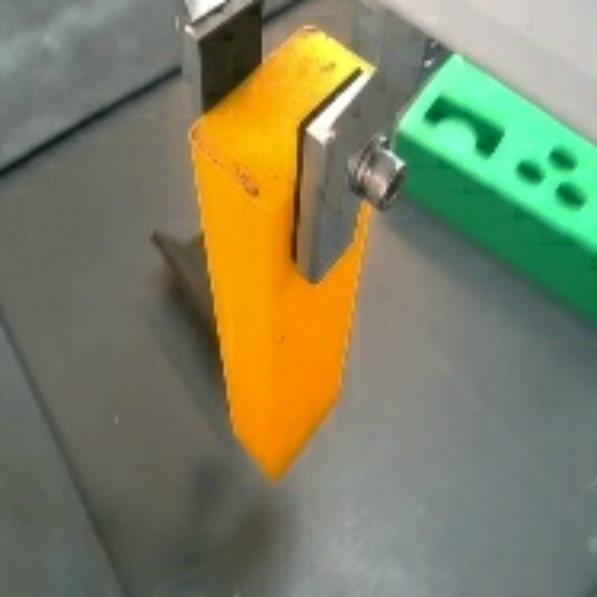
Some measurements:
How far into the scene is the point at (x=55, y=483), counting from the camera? Roughly 30.4 centimetres.
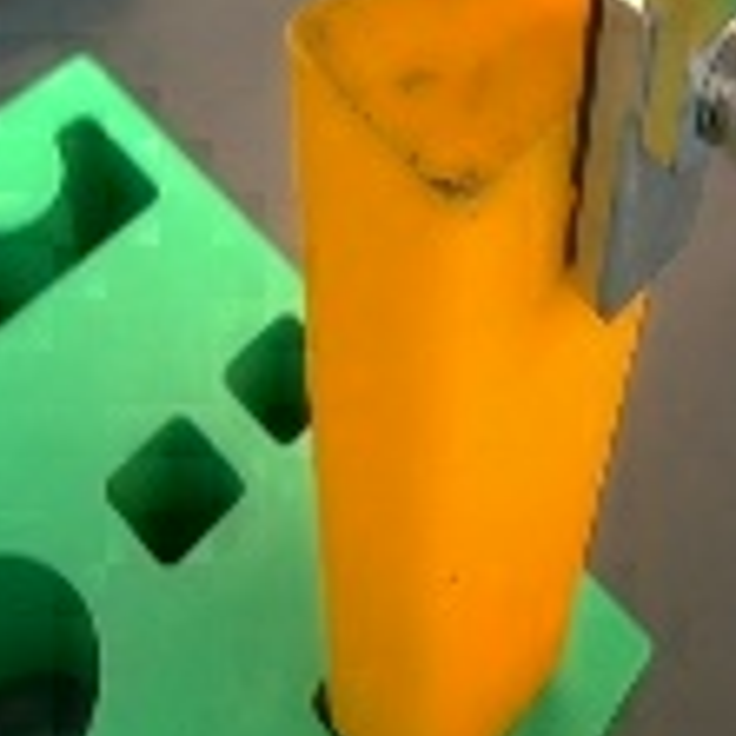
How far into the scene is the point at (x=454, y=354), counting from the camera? Roughly 13.7 centimetres.
